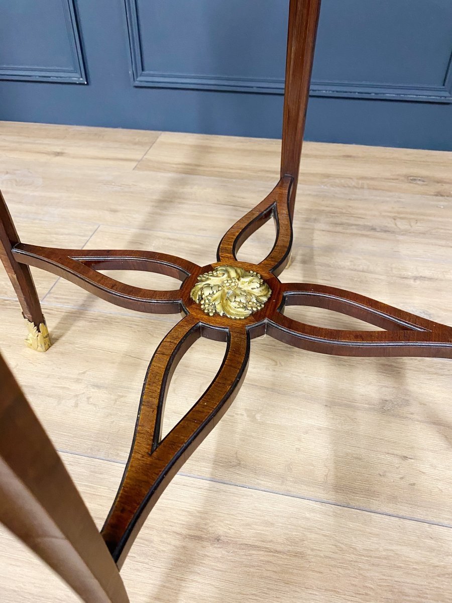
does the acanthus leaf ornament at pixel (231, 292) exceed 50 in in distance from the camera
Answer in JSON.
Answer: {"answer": false}
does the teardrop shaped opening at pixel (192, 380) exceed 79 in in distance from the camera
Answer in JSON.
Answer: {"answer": false}
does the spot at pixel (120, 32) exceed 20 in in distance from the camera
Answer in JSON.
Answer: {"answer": true}
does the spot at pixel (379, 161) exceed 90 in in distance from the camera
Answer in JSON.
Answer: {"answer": false}
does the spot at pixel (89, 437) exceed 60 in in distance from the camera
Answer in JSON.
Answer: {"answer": false}
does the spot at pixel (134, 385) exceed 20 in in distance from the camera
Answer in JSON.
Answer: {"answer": true}
